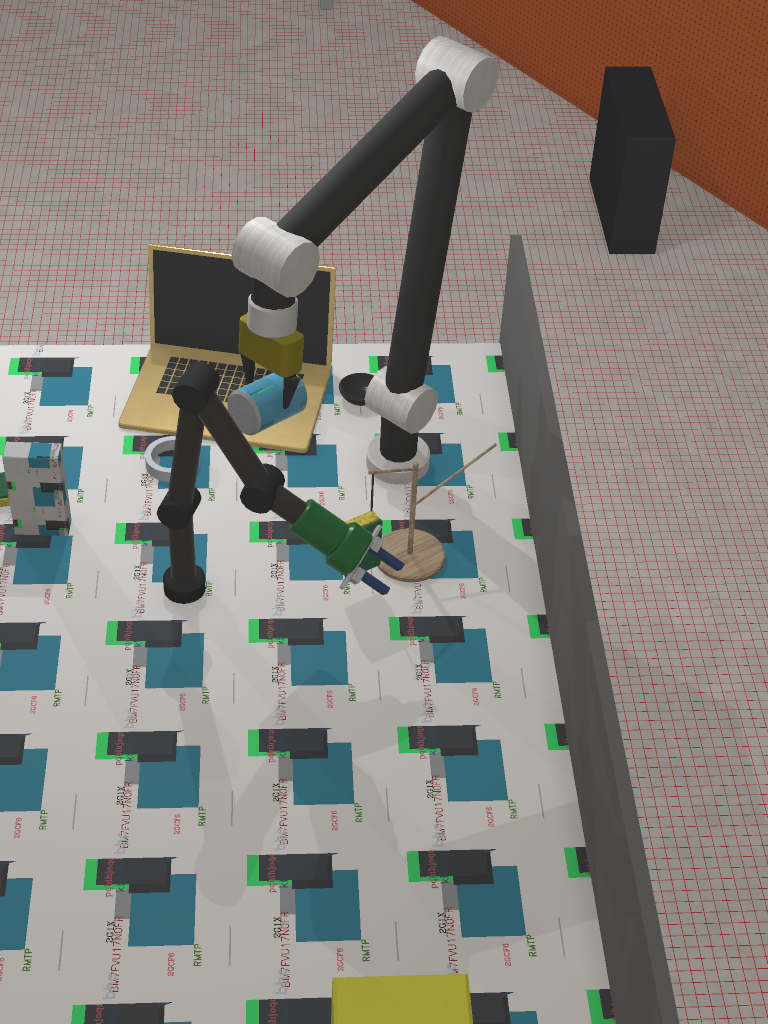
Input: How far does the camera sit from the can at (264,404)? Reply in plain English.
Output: The distance between the lens and the can at (264,404) is 252 centimeters.
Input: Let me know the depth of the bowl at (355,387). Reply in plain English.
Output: The camera's distance to the bowl at (355,387) comes out to 315 centimeters.
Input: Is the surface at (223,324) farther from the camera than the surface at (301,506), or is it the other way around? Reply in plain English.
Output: Comparing the surface at (301,506) and the surface at (223,324), the more distant object is the surface at (223,324).
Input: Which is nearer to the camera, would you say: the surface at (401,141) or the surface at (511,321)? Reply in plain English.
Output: The surface at (401,141) and the surface at (511,321) differ in depth, and the closer of them is the surface at (401,141).
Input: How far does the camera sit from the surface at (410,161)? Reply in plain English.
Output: Relative to the camera, the surface at (410,161) sits at a depth of 503 centimeters.
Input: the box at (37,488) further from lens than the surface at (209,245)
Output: No
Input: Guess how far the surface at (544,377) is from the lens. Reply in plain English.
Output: The camera's distance to the surface at (544,377) comes out to 281 centimeters.
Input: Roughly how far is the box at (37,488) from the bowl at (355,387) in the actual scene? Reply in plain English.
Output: The 3D distance between the box at (37,488) and the bowl at (355,387) comes to 68 centimeters.
